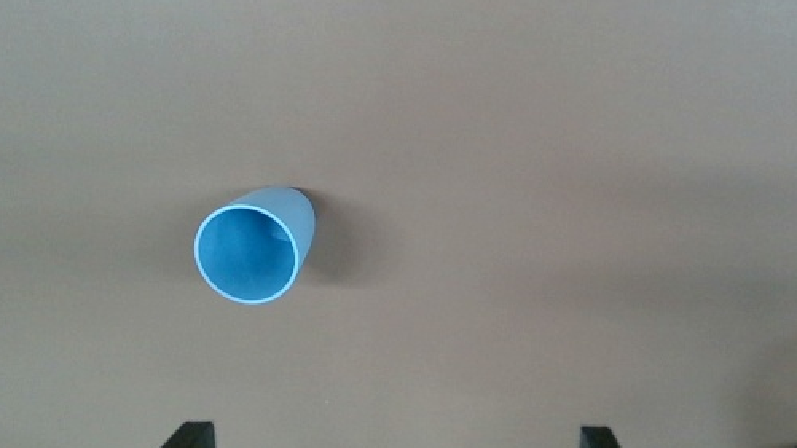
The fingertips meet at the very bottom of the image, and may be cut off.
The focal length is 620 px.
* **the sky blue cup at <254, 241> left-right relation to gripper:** left
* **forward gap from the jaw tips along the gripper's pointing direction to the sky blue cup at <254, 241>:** 0.368 meters
